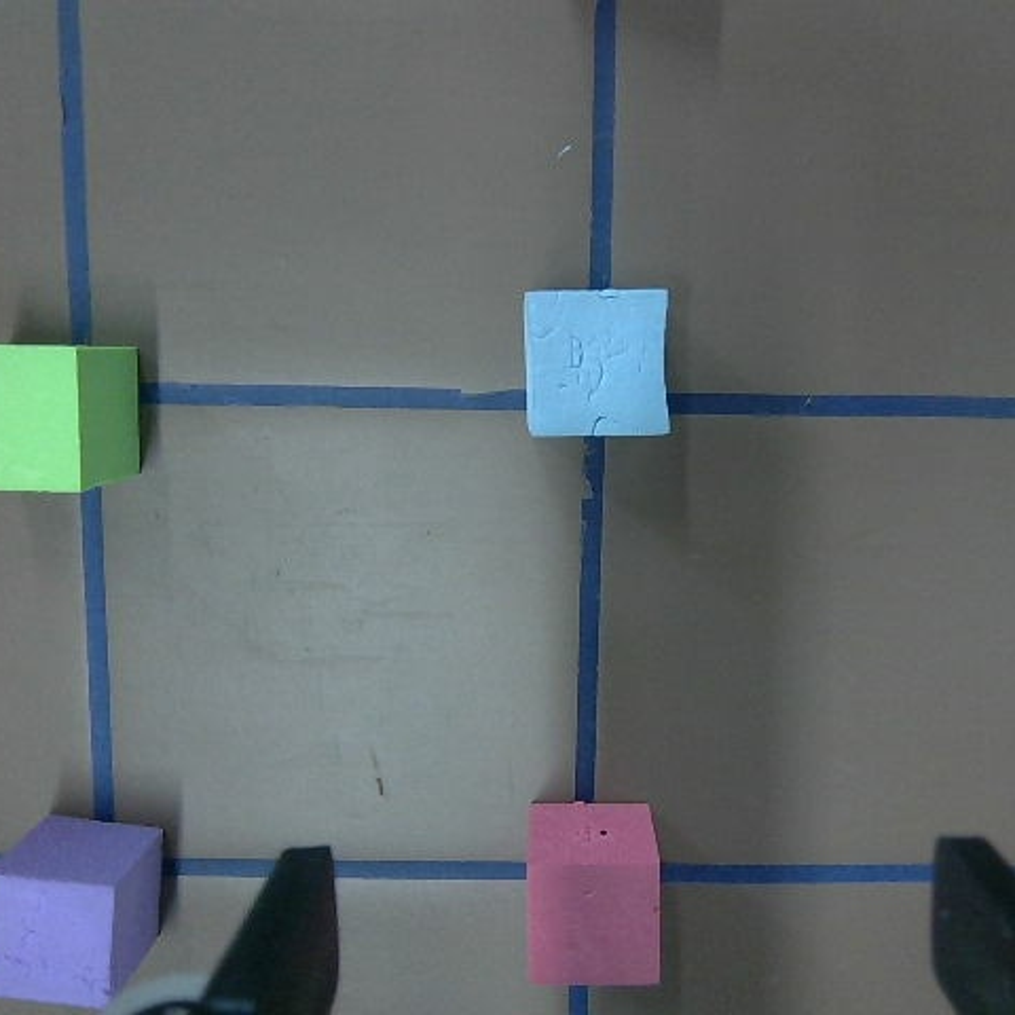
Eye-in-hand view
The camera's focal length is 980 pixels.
* **the block @ column 595, row 339 measured width:** 5.4 cm
* **the block @ column 595, row 339 camera distance:** 39.4 cm
